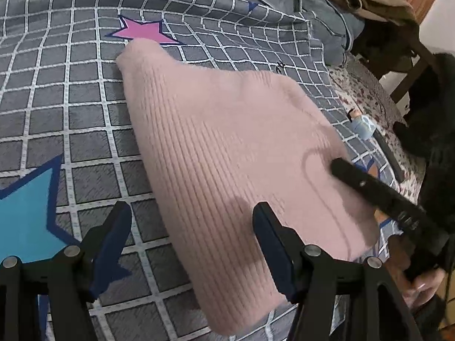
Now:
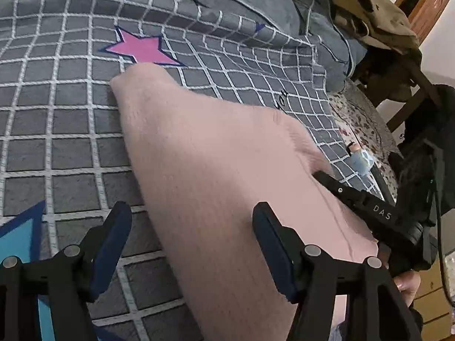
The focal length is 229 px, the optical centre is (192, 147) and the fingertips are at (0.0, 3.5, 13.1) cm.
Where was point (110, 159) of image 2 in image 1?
[119, 120]
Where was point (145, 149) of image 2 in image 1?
[148, 113]
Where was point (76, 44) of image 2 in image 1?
[85, 33]
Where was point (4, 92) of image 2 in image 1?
[24, 75]
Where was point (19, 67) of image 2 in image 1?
[36, 55]
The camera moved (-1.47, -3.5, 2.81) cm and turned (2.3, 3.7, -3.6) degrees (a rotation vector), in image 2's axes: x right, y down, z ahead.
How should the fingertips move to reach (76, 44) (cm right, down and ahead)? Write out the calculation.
Same point in image 1: (85, 33)
Lens distortion: too large to triangulate
Estimated depth ≈ 25.3 cm
Right of the camera ≈ -15.4 cm
Down from the camera ≈ -13.7 cm
Offset = (right, down, depth) − fingertips = (-15.4, -13.7, 25.3) − (0.0, 3.5, 13.1) = (-15.4, -17.2, 12.2) cm
Between the fingers? no
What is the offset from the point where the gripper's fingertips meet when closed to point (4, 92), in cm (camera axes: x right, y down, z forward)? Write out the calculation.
Same point in image 1: (24, 75)
Lens distortion: too large to triangulate
Estimated depth ≈ 17.7 cm
Right of the camera ≈ -20.1 cm
Down from the camera ≈ -6.0 cm
Offset = (right, down, depth) − fingertips = (-20.1, -6.0, 17.7) − (0.0, 3.5, 13.1) = (-20.1, -9.5, 4.6) cm
Between the fingers? no
